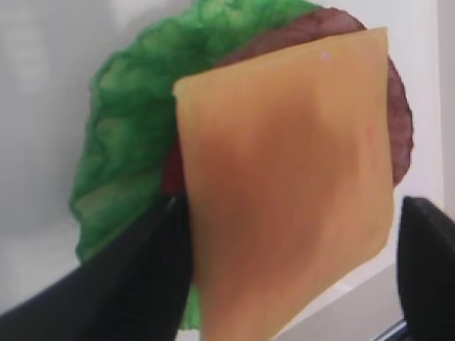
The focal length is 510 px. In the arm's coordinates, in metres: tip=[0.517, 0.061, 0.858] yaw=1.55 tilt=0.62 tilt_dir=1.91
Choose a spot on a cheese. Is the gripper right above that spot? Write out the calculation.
Cheese: at (282, 204)
Spot straight below the gripper: (259, 194)
Error right in the picture ~ 0.008 m
Error up in the picture ~ -0.005 m
Picture right, in the arm's axes = (cos(yaw), sin(yaw)) = (cos(1.55), sin(1.55)) = (0.021, 1.000)
Picture up, in the arm's axes = (-sin(yaw), cos(yaw)) = (-1.000, 0.021)
Move = error right * picture right + error up * picture up = 0.008 * (0.021, 1.000) + (-0.005) * (-1.000, 0.021) = (0.005, 0.008) m
New position = tip + move = (0.517, 0.061) + (0.005, 0.008) = (0.522, 0.069) m
Distance to move = sqrt(0.005**2 + 0.008**2) = 0.009 m
Lined up (within 0.02 m)? 0.009 < 0.02, so yes
